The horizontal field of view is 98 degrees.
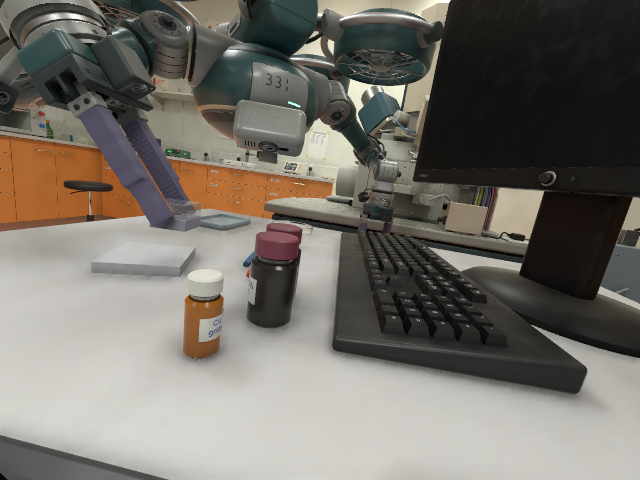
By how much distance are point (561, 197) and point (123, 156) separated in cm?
46.2

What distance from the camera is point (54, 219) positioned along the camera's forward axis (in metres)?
2.900

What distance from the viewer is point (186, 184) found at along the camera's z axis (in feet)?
9.775

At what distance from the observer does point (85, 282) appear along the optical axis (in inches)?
9.42

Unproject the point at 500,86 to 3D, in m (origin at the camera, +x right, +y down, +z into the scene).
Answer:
(0.243, -0.207, 0.376)

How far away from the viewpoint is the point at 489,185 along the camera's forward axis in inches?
14.99

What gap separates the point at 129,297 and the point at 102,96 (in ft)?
0.548

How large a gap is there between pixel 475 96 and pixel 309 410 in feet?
1.555

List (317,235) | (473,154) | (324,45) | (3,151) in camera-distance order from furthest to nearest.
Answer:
1. (3,151)
2. (324,45)
3. (317,235)
4. (473,154)

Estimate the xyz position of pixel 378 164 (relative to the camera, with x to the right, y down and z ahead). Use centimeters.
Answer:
(15.4, -19.9, 73.6)

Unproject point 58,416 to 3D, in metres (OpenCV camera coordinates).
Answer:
(-0.111, 0.075, 0.119)

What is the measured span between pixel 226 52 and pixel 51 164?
329.7 centimetres

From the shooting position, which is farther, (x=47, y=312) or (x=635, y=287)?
(x=635, y=287)

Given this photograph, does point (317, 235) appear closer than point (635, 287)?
Yes

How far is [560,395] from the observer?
0.593ft

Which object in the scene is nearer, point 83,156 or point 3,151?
point 3,151

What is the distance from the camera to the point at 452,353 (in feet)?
0.602

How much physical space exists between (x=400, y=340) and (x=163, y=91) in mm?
4062

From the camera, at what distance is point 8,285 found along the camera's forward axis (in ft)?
0.710

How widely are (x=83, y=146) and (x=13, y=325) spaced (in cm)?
376.8

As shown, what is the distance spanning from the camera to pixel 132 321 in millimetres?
193

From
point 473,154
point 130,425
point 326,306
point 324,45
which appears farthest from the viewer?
point 324,45

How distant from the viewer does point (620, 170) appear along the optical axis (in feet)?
0.803
